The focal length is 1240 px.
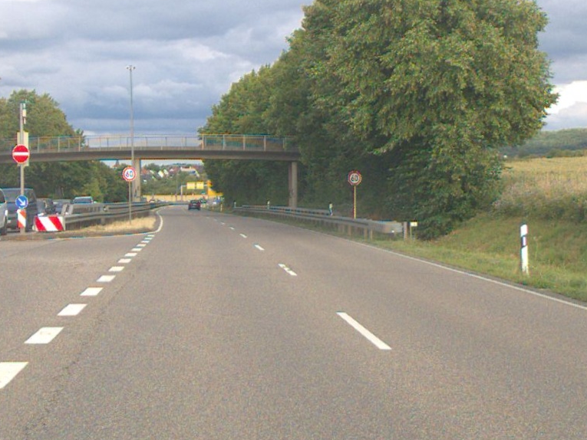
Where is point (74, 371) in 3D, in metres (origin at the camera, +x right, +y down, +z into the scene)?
(-1.92, 1.27, 10.80)

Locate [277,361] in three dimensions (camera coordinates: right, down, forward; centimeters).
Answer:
(-16, 126, 1164)

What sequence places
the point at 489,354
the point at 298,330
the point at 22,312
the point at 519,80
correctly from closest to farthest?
the point at 489,354
the point at 298,330
the point at 22,312
the point at 519,80

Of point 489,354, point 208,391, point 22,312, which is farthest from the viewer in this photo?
point 22,312

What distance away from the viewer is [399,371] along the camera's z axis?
36.5ft

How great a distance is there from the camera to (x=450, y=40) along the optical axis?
1797 inches

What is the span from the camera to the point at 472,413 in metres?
9.02

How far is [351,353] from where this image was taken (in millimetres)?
12200

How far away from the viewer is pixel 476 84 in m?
46.6

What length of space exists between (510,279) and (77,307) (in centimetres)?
1008

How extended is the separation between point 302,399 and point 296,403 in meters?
0.34

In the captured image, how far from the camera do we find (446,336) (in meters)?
14.2

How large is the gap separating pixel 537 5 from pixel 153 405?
43.2m

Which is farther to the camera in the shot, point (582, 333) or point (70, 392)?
point (582, 333)

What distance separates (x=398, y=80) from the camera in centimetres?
4619

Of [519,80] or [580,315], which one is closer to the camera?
[580,315]

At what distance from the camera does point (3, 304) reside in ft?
57.2

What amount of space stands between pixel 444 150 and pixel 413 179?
9.16 ft

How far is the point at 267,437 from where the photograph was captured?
7.90 metres

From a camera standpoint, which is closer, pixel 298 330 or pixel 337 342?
pixel 337 342

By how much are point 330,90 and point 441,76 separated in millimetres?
5396

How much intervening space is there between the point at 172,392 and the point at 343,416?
155 centimetres

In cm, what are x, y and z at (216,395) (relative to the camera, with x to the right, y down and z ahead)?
(-59, 128, 955)
